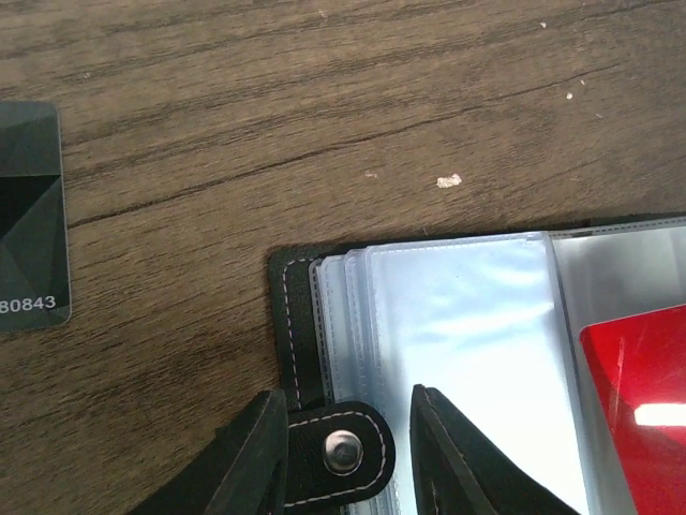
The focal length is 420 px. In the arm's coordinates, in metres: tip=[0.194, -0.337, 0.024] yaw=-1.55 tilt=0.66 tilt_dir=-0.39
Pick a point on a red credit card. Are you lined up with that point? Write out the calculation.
Red credit card: pixel (632, 397)
Where the gripper would land if lowered straight down: (347, 412)
Offset right in the picture ≈ 0.068 m
Offset up in the picture ≈ 0.002 m
Picture right, in the arm's axes = (cos(yaw), sin(yaw)) = (cos(-1.55), sin(-1.55)) = (0.021, -1.000)
Picture up, in the arm's axes = (-sin(yaw), cos(yaw)) = (1.000, 0.021)
Move = offset right × picture right + offset up × picture up = 0.068 × (0.021, -1.000) + 0.002 × (1.000, 0.021) = (0.003, -0.068) m
New position = tip + move = (0.194, -0.337) + (0.003, -0.068) = (0.197, -0.405) m
Length of the move = √(0.003² + (-0.068)²) = 0.068 m
Lined up (within 0.02 m)? 0.068 ≥ 0.02, so no
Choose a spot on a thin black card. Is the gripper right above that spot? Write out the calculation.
Thin black card: pixel (27, 215)
Where the gripper would land if lowered straight down: (347, 412)
Offset right in the picture ≈ -0.073 m
Offset up in the picture ≈ 0.047 m
Picture right, in the arm's axes = (cos(yaw), sin(yaw)) = (cos(-1.55), sin(-1.55)) = (0.021, -1.000)
Picture up, in the arm's axes = (-sin(yaw), cos(yaw)) = (1.000, 0.021)
Move = offset right × picture right + offset up × picture up = -0.073 × (0.021, -1.000) + 0.047 × (1.000, 0.021) = (0.045, 0.074) m
New position = tip + move = (0.194, -0.337) + (0.045, 0.074) = (0.239, -0.263) m
Length of the move = √(0.045² + 0.074²) = 0.087 m
Lined up (within 0.02 m)? 0.087 ≥ 0.02, so no
